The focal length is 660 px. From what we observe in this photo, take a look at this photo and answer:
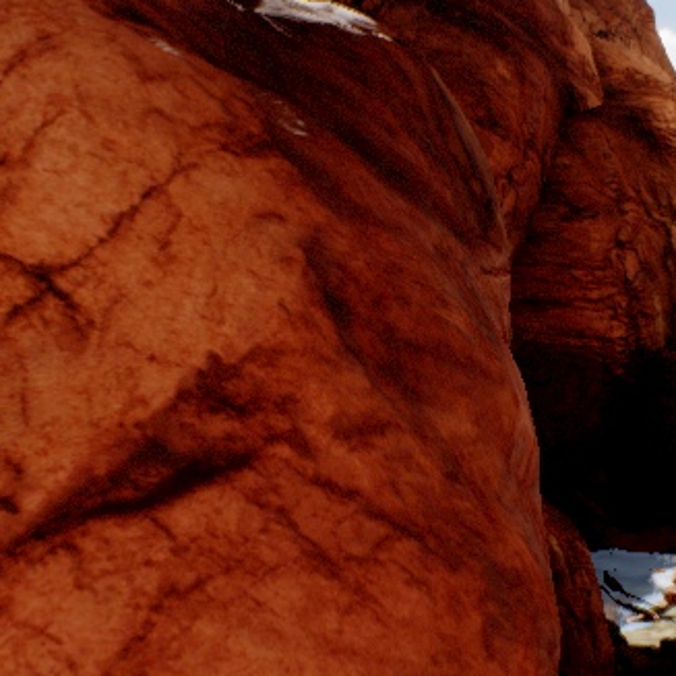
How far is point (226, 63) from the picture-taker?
1066 centimetres

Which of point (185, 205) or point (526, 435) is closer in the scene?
point (185, 205)

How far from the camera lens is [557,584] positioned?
1602 centimetres

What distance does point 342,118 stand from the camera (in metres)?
11.2

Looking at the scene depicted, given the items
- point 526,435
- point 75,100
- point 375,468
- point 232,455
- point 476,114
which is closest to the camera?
point 232,455

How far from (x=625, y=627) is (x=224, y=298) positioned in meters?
52.6

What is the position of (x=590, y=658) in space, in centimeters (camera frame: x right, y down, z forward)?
(604, 765, 1512)

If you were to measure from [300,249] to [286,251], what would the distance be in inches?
8.4

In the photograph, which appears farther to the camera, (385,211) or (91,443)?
(385,211)

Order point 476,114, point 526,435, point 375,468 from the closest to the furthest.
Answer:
point 375,468 < point 526,435 < point 476,114

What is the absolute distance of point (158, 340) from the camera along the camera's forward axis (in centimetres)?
744

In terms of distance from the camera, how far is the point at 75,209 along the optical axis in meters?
7.76

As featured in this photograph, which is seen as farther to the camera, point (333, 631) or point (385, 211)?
point (385, 211)

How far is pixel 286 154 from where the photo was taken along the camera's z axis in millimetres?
8926

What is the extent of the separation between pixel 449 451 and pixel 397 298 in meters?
2.14

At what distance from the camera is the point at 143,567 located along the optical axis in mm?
6316

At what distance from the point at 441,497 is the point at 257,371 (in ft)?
9.07

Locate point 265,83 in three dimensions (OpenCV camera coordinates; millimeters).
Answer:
(-1080, -4076, 10854)

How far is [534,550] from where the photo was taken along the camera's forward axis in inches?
349

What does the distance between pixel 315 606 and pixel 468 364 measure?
12.6 ft

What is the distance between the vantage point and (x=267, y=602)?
21.6 feet

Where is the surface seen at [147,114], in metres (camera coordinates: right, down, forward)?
(-2.20, -2.69, 8.41)

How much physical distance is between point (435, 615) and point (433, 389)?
287 cm
